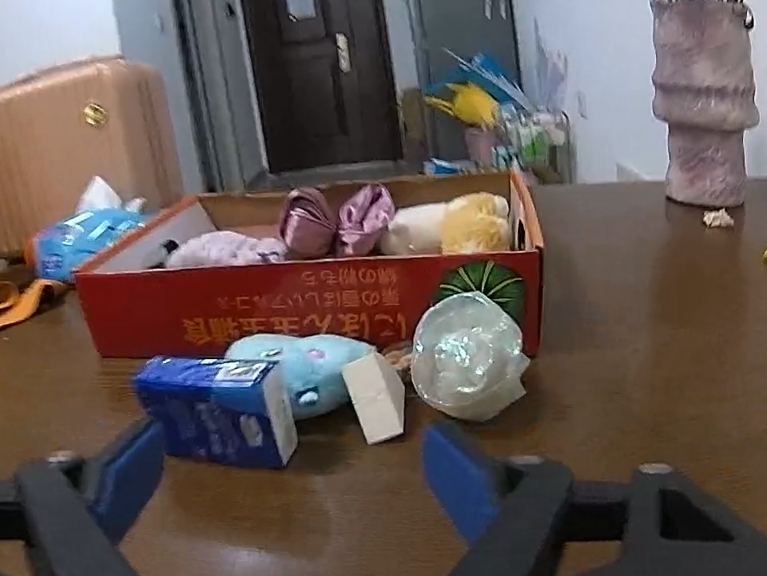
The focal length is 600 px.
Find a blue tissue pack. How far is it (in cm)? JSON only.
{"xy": [215, 409], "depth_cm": 28.9}
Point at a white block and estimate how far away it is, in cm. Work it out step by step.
Location: (375, 397)
Endpoints: (364, 356), (393, 438)
Size in pixels = sqrt((393 - 364)^2 + (438 - 356)^2) = 87 px
Physical size ≈ 4.6 cm
Distance from the camera = focal length * physical size / size in pixels = 600 * 4.6 / 87 = 31.7 cm
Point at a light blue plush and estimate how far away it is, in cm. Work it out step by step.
Location: (303, 365)
Endpoints: (300, 420), (301, 337)
Size in pixels = sqrt((301 - 300)^2 + (420 - 337)^2) = 83 px
Physical size ≈ 4.8 cm
Distance from the camera = focal length * physical size / size in pixels = 600 * 4.8 / 83 = 34.7 cm
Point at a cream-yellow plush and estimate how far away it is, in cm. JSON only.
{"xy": [455, 225], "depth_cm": 46.5}
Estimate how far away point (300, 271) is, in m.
0.370
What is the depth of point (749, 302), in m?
0.356
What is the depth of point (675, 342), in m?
0.331
